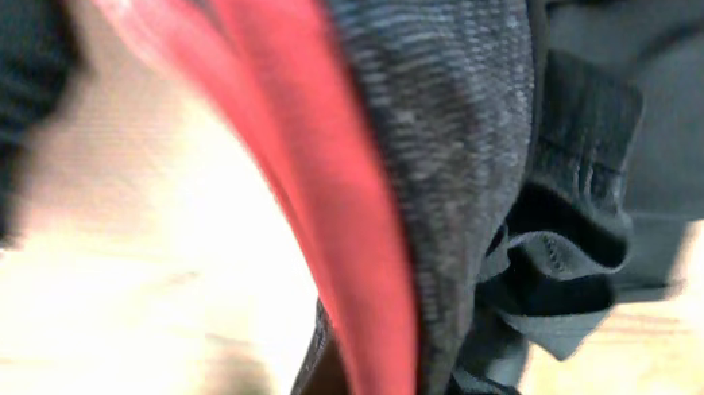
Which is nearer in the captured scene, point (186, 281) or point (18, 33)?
point (18, 33)

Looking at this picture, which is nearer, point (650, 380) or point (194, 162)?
point (194, 162)

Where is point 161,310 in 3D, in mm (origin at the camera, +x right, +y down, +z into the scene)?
(-121, 72, 286)

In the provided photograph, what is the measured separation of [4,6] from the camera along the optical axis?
0.182 meters

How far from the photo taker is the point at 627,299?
0.319 metres

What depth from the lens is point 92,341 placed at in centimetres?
29.1

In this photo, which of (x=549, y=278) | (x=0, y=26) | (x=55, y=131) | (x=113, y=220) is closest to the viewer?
(x=0, y=26)

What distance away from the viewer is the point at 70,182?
0.815 ft

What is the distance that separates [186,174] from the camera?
0.252m

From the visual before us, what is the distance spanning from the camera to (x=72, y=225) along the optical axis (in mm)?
258

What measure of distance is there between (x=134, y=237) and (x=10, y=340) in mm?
109

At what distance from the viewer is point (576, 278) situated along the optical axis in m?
0.280

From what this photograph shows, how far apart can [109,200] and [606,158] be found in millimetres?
292

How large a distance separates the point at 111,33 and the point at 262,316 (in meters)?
0.185

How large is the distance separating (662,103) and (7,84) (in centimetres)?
33.9

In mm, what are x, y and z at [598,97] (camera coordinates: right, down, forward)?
(145, -59, 246)

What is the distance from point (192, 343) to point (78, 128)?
5.95 inches

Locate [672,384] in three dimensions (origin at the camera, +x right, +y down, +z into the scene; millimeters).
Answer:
(281, 165, 364)

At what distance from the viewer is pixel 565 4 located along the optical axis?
233mm

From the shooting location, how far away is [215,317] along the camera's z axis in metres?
0.292

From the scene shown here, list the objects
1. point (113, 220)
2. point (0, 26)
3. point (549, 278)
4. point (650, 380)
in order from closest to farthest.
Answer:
point (0, 26), point (113, 220), point (549, 278), point (650, 380)

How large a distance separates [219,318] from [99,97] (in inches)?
5.92

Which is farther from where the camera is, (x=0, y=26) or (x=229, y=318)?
(x=229, y=318)
